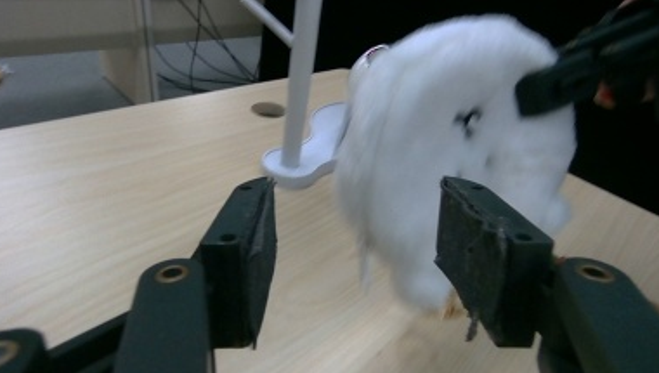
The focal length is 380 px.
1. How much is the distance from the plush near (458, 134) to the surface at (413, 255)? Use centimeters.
approx 6.6 cm
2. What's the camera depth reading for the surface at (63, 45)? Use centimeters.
Approximately 135.5 cm.
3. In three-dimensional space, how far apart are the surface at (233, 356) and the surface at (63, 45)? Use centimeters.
roughly 157.7 cm
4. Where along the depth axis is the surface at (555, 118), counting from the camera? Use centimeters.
It's roughly 19.8 cm from the lens.
